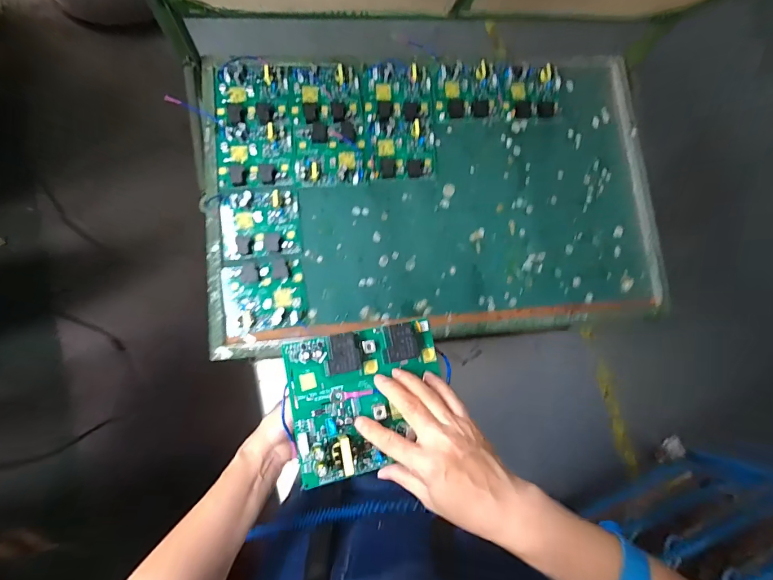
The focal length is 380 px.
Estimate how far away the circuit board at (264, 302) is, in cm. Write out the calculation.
Opposite edges: (223, 302), (304, 292)
Physical size ≈ 13.9 cm
Size in pixels = √((304 - 223)² + (302 - 292)²) = 82 px
Depth = focal length × physical size / size in pixels = 380 × 13.9 / 82 = 64.4 cm
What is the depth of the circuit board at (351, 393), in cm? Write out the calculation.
Opposite edges: (286, 397), (441, 369)
Physical size ≈ 13.1 cm
Size in pixels = √((441 - 286)² + (397 - 369)²) = 158 px
Depth = focal length × physical size / size in pixels = 380 × 13.1 / 158 = 31.5 cm
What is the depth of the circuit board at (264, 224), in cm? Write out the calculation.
Opposite edges: (220, 224), (299, 224)
Physical size ≈ 13.6 cm
Size in pixels = 299 - 220 = 79 px
Depth = focal length × physical size / size in pixels = 380 × 13.6 / 79 = 65.4 cm
